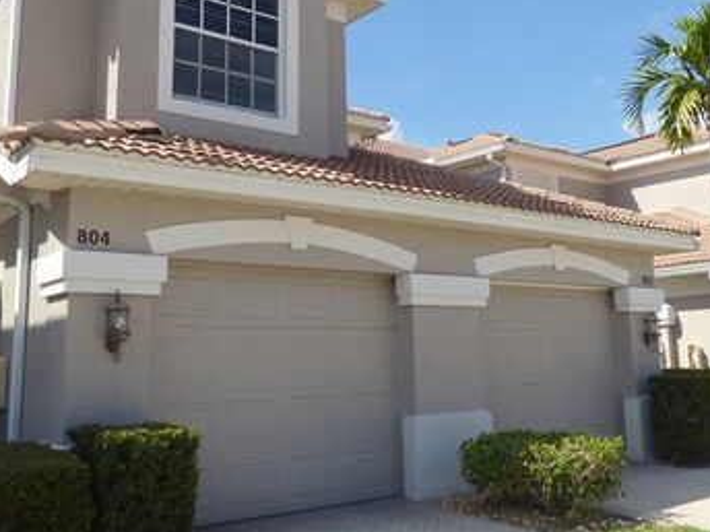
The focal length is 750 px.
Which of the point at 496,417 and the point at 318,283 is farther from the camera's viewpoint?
the point at 496,417

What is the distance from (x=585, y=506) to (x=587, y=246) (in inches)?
183

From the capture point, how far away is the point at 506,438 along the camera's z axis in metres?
8.93

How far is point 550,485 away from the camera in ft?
27.0

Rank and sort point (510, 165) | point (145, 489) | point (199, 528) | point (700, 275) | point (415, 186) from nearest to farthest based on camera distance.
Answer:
point (145, 489) < point (199, 528) < point (415, 186) < point (700, 275) < point (510, 165)

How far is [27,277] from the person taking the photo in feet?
26.2

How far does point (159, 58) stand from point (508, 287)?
5.91 metres

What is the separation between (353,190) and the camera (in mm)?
8665

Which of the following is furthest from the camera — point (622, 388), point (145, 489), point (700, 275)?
point (700, 275)

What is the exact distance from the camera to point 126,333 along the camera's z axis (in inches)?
283

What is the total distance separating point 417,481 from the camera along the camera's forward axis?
9327mm

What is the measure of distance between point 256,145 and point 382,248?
237 cm

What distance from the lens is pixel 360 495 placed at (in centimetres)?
929

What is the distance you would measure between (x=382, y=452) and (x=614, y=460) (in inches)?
109

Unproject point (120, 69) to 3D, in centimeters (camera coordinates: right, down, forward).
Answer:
(-291, -246, 915)

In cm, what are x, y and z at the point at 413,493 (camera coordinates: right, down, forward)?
(72, 279, 935)

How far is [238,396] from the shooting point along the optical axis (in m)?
8.35

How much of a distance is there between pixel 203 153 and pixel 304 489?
4.03 m

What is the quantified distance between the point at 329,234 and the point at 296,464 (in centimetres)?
270

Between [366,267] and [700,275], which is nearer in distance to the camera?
[366,267]

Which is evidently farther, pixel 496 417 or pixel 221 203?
pixel 496 417

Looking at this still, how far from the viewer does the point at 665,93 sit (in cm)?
1501

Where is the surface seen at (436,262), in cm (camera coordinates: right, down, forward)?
(108, -5, 991)
